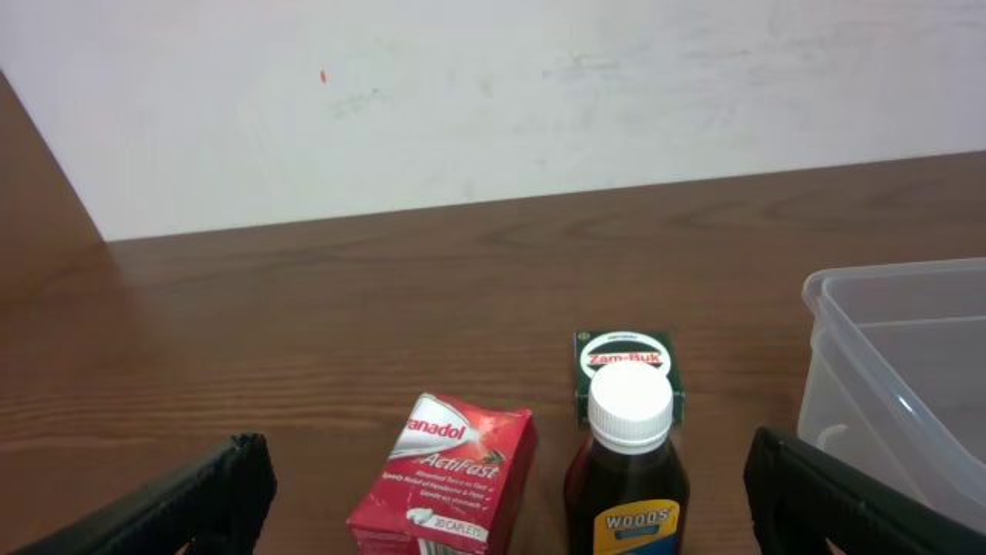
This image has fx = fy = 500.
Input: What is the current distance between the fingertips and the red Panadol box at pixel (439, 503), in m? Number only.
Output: 0.161
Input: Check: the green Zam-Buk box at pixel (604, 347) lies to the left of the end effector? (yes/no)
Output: no
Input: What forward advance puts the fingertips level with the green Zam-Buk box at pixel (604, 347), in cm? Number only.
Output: 20.5
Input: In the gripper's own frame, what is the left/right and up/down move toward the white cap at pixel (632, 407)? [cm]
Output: right 4.8, then down 4.6
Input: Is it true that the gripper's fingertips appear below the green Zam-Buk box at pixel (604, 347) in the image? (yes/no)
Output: yes
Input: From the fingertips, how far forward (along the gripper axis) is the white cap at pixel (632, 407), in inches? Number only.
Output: 2.6
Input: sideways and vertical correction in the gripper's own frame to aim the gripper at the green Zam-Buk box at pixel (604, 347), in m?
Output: right 0.071, then down 0.113
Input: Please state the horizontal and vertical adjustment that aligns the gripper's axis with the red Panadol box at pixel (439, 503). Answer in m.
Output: left 0.027, then down 0.127
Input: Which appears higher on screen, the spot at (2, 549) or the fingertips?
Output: the fingertips
